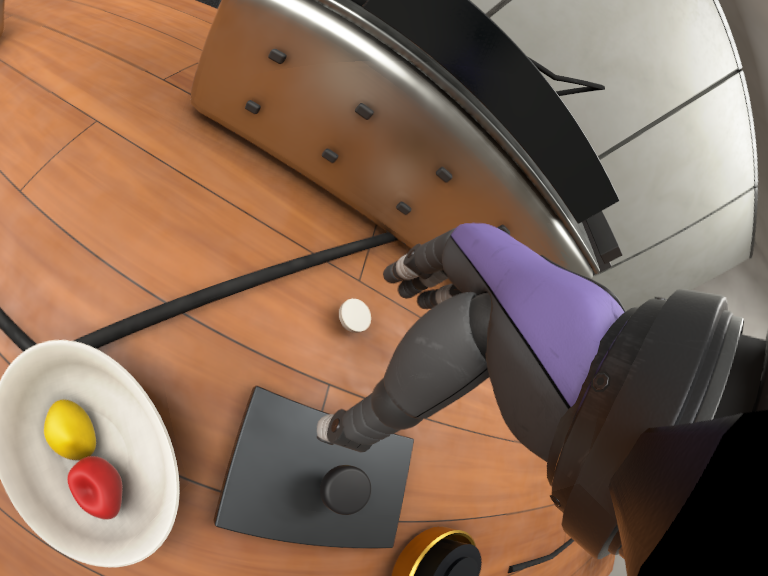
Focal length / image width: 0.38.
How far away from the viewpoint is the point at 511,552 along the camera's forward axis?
31.2 cm

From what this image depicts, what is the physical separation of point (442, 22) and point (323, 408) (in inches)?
14.89

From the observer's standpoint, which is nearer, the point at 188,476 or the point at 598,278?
the point at 188,476

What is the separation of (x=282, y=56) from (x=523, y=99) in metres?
0.240

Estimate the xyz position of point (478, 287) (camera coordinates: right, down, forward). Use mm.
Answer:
(30, 0, 89)

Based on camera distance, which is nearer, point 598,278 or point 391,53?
point 391,53

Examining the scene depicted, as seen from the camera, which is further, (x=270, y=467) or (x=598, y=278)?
(x=598, y=278)

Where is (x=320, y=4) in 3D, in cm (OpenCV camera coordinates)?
(-6.2, -27.7, 18.1)

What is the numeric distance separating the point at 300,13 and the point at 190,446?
391 mm

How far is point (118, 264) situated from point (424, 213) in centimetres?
34.1

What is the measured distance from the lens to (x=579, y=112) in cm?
104.9

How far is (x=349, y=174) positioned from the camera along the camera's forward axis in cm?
32.3

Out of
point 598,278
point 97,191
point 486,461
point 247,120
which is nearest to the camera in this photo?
point 97,191

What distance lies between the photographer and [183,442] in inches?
6.62

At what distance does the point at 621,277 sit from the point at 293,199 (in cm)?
258.9

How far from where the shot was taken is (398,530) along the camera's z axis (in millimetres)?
240

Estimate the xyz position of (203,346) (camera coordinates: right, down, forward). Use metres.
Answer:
(-0.154, 0.050, 0.211)

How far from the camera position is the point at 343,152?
0.982ft

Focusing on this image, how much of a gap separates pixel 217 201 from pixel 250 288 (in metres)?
0.106

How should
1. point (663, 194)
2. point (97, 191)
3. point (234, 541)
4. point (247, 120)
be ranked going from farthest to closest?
point (663, 194)
point (247, 120)
point (97, 191)
point (234, 541)

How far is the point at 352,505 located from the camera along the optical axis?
0.184m

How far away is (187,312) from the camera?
0.694 ft

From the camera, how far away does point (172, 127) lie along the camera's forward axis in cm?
25.2
